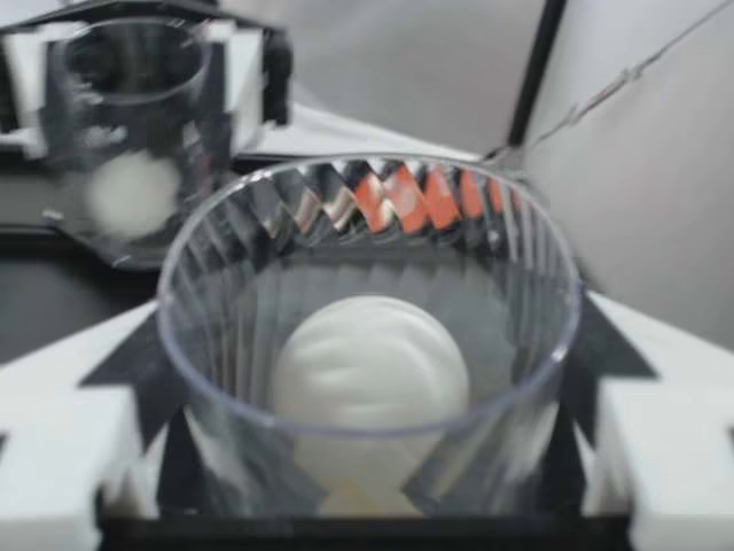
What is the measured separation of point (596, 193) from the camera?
81.7 centimetres

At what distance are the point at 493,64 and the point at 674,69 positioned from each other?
297mm

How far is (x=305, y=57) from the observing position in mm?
1012

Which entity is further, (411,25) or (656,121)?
(411,25)

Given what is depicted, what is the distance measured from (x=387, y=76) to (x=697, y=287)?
1.684 feet

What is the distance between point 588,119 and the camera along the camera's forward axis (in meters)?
0.822

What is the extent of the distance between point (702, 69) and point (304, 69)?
54.7cm

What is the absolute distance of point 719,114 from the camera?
0.630 meters

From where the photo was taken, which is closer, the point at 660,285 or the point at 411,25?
the point at 660,285

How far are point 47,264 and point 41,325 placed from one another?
0.087 meters

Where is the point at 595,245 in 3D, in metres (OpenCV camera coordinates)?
(0.261, -0.046, 0.821)

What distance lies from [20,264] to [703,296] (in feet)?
2.009

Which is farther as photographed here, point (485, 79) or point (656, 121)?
point (485, 79)

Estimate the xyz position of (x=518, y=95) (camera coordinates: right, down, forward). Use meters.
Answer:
(0.199, -0.244, 0.935)

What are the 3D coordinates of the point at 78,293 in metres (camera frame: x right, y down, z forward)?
(-0.244, 0.006, 0.626)

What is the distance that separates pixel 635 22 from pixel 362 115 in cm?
40.9

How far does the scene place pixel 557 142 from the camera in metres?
0.887

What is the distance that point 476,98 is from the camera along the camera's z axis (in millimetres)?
972

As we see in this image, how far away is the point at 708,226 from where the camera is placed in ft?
2.138

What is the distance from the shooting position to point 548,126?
0.902m

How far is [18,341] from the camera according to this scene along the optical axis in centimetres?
56.6
